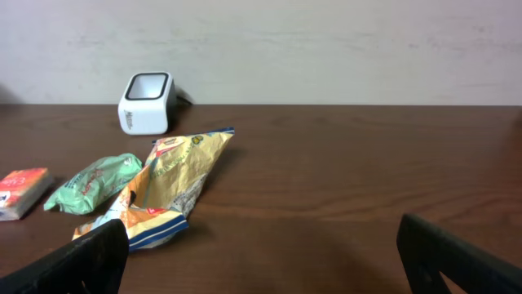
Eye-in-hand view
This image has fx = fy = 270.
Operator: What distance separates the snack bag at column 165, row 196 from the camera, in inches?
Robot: 12.8 in
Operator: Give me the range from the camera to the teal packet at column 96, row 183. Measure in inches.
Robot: 13.0 in
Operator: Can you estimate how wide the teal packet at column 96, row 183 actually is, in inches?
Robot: 1.8 in
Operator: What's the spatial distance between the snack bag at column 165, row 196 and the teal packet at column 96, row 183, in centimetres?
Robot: 9.0 cm
